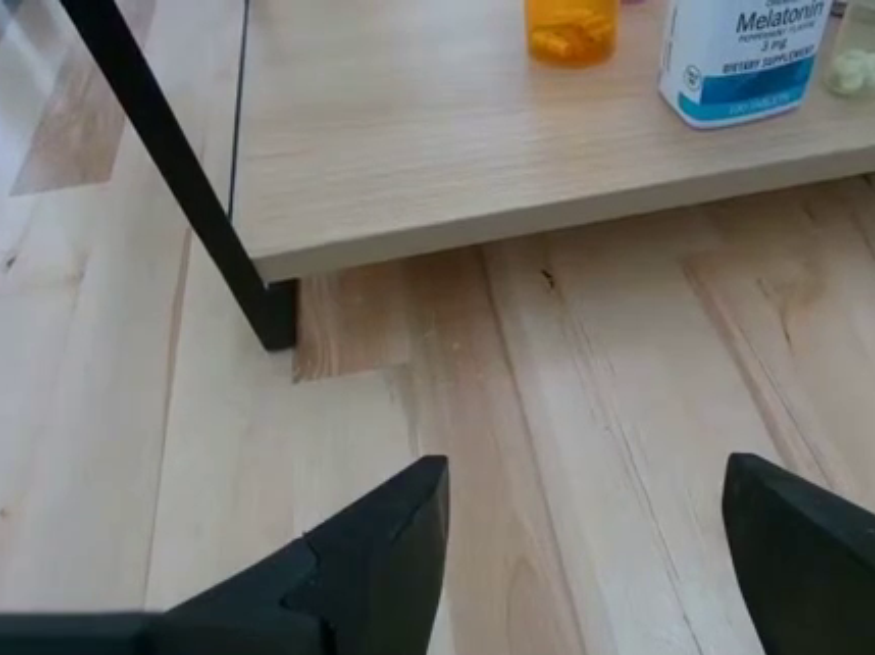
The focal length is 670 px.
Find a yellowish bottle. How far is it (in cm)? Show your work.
Pixel: (582, 31)
Endpoints: (527, 33), (614, 33)
Apparent size = 614 − 527 = 87 px
Physical size ≈ 3.6 cm
Distance from the camera = focal length × physical size / apparent size = 670 × 3.6 / 87 = 27.7 cm
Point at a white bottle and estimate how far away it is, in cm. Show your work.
Pixel: (739, 52)
Endpoints: (661, 64), (812, 64)
Apparent size = 812 − 661 = 151 px
Physical size ≈ 5.2 cm
Distance from the camera = focal length × physical size / apparent size = 670 × 5.2 / 151 = 23.1 cm
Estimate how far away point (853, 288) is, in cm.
26.0
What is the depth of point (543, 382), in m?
0.238
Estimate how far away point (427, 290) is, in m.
0.267
